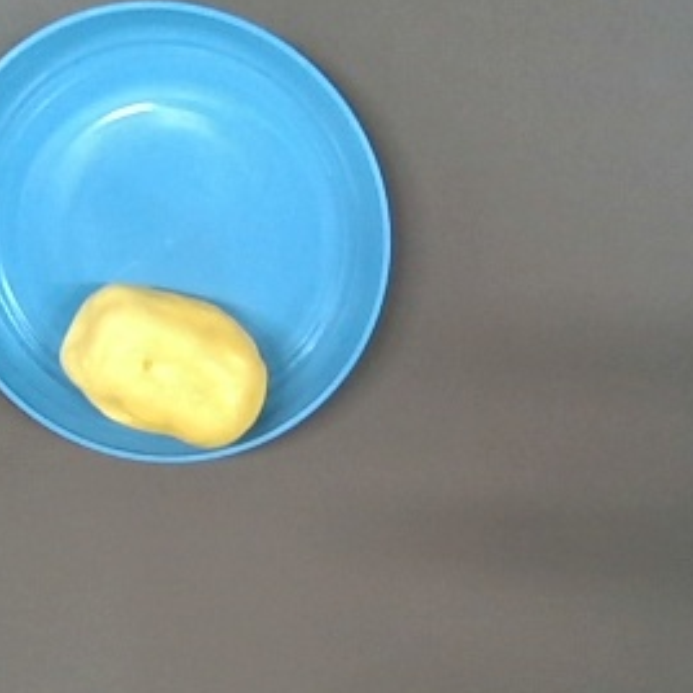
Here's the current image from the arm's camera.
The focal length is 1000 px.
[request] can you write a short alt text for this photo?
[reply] a lumpy yellow object rests in a round blue dish on a plain grey-brown surface.
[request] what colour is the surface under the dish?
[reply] greyish brown
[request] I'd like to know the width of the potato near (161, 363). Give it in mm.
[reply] about 60 mm
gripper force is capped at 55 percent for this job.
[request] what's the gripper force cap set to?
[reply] 55 percent
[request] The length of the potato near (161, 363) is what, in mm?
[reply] about 89 mm
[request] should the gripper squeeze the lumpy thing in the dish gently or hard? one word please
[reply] gently
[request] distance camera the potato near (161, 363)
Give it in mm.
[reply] about 419 mm
